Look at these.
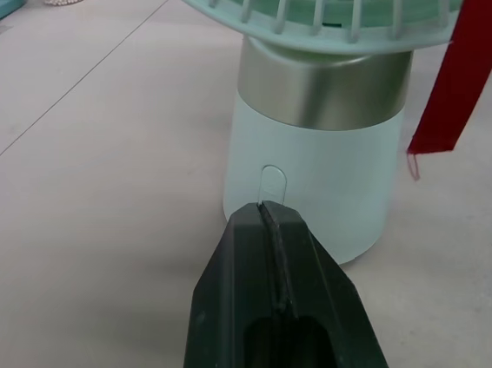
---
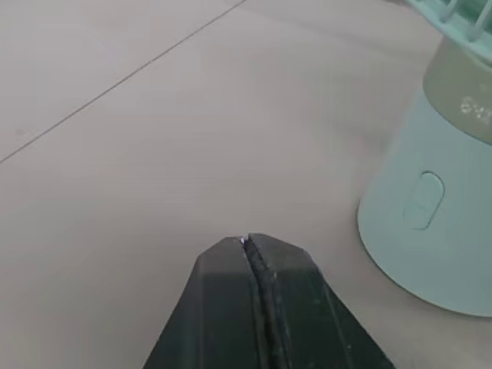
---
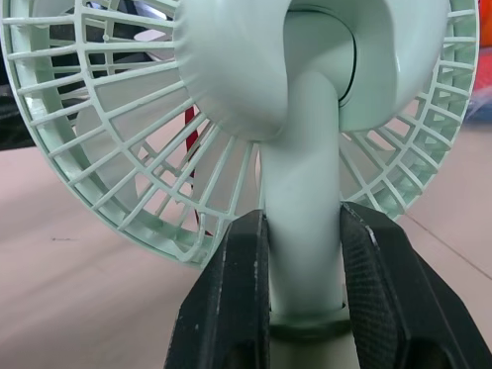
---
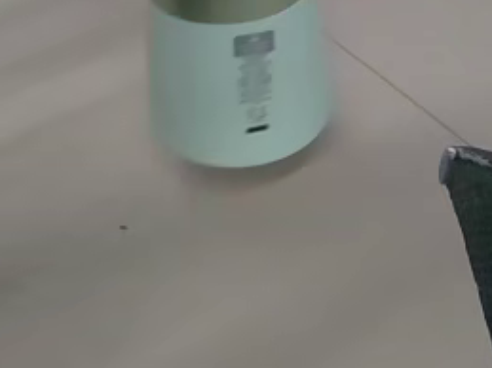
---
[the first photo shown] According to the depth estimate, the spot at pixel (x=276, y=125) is 111mm from the camera.
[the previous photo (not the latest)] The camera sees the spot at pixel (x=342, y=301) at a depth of 97mm.
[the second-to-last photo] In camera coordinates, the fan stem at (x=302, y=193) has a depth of 83mm.
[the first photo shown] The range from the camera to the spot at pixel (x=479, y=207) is 169mm.
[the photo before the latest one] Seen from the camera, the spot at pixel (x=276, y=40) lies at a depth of 61mm.
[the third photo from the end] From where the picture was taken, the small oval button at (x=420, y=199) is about 191mm away.
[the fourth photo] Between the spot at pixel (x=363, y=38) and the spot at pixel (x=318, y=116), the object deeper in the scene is the spot at pixel (x=363, y=38).
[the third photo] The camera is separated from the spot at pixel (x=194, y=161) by 96mm.
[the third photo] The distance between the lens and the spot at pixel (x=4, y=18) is 90mm.
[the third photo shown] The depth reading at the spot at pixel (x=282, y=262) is 90mm.
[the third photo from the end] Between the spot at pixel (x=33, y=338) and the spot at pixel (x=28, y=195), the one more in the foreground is the spot at pixel (x=33, y=338).
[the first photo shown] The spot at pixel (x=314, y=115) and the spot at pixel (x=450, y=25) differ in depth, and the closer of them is the spot at pixel (x=450, y=25).
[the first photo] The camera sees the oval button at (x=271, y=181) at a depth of 119mm.
